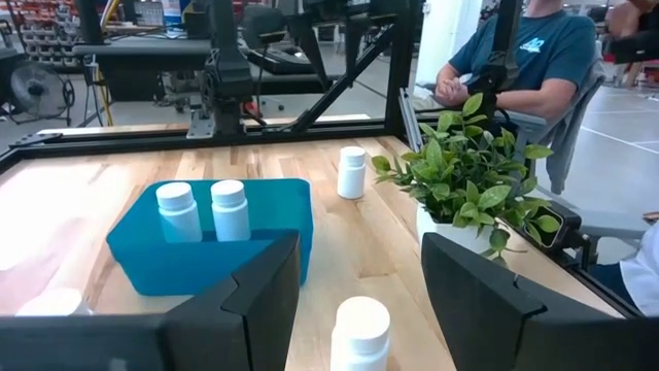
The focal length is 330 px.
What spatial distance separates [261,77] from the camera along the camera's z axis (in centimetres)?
105.8

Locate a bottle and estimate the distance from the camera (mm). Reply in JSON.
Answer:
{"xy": [360, 330], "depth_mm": 213}

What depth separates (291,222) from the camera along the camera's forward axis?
0.42 m

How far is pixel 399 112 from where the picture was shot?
2.417 ft

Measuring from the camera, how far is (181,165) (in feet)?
1.93

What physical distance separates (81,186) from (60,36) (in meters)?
4.18

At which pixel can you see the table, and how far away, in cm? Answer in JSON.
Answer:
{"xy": [396, 270], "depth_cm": 36.8}

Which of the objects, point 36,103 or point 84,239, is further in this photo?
point 36,103

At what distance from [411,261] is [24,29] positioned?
464.0cm

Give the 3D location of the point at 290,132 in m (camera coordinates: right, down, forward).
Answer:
(-0.088, -0.120, 0.708)

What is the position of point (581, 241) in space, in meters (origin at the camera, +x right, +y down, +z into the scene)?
(0.278, 0.059, 0.368)

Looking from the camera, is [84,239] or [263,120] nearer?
[84,239]

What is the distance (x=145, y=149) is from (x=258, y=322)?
2.232 feet

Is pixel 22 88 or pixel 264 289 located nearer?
pixel 264 289

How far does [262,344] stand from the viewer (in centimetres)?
6.6

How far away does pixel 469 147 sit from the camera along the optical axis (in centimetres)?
32.6

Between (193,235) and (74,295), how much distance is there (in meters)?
0.16

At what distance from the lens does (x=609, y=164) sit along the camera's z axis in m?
2.33

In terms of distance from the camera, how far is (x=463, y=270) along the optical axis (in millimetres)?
78
